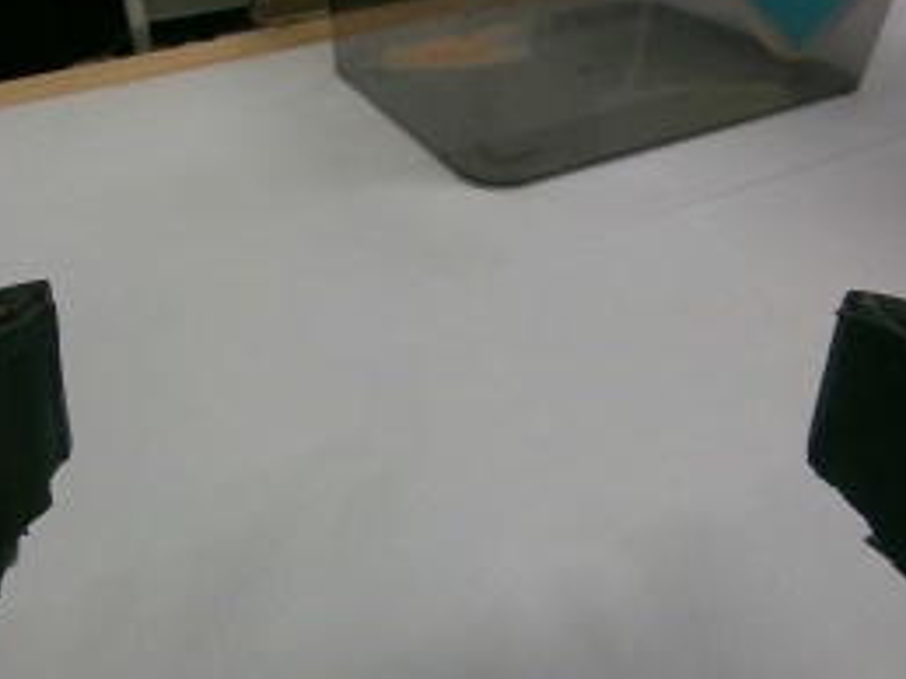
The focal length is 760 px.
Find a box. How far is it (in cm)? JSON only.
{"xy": [592, 12], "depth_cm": 27.0}
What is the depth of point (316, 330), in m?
0.239
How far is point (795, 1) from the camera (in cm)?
31.0
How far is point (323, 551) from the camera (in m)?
0.176
